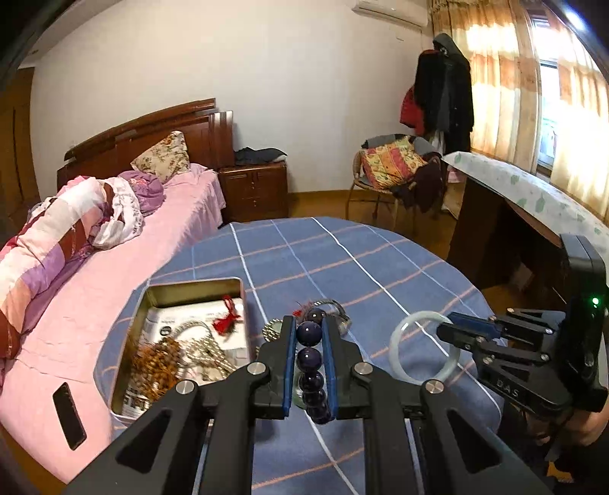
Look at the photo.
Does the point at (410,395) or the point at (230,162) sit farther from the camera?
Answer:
point at (230,162)
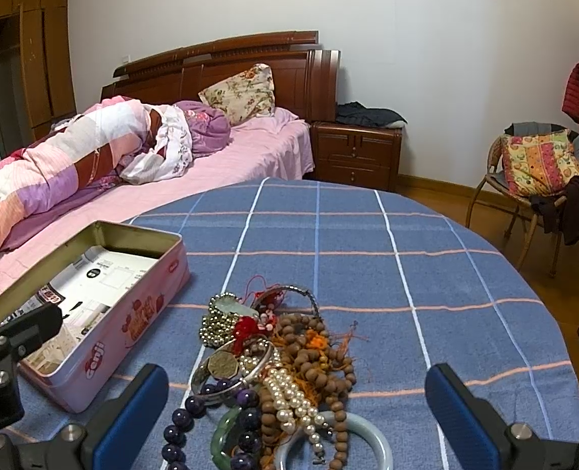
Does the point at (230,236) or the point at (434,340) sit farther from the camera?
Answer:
point at (230,236)
